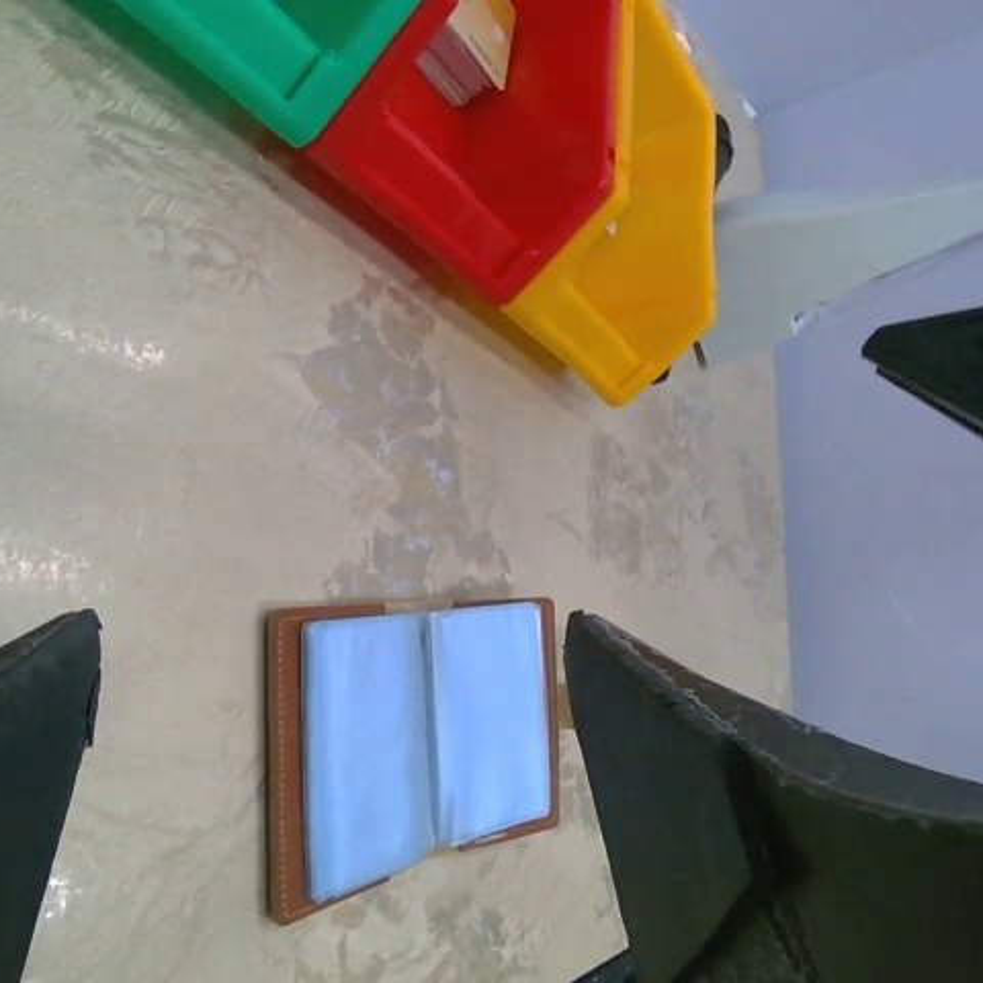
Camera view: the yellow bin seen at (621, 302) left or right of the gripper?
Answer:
right
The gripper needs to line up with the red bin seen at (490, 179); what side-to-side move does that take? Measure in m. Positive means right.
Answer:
+0.064
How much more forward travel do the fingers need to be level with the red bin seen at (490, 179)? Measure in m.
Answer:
0.272
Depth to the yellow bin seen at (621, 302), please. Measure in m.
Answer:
0.443
